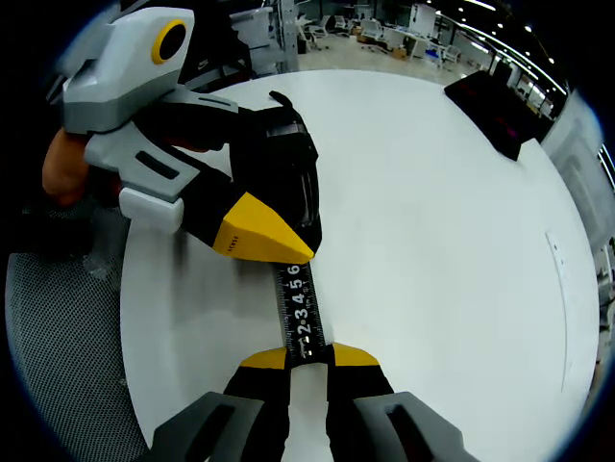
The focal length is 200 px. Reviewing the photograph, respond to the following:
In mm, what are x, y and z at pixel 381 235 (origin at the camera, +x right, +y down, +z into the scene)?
(57, -8, 154)

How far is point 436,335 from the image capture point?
0.121 metres

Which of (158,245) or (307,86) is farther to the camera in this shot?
(307,86)

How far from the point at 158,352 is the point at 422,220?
25.7 centimetres

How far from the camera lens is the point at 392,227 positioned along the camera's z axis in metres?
0.156

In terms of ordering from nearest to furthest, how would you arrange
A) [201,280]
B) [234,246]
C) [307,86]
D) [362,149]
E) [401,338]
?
1. [234,246]
2. [401,338]
3. [201,280]
4. [362,149]
5. [307,86]

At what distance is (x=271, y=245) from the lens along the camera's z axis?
0.328 ft

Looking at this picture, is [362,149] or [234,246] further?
[362,149]

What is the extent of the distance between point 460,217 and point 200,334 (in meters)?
0.252

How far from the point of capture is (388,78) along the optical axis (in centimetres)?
28.8

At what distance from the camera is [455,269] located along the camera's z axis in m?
0.139

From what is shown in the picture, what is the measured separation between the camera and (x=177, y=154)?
0.086m

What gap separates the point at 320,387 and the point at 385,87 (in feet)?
1.401

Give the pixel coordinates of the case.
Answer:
(282, 159)

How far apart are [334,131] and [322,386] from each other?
242mm

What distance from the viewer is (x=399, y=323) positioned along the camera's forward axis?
12.7 centimetres

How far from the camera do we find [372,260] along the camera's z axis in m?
0.147

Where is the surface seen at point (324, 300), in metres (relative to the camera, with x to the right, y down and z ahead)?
(0.010, 0.039, 0.137)

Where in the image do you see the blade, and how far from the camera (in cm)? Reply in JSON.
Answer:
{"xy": [295, 310], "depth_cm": 11.4}
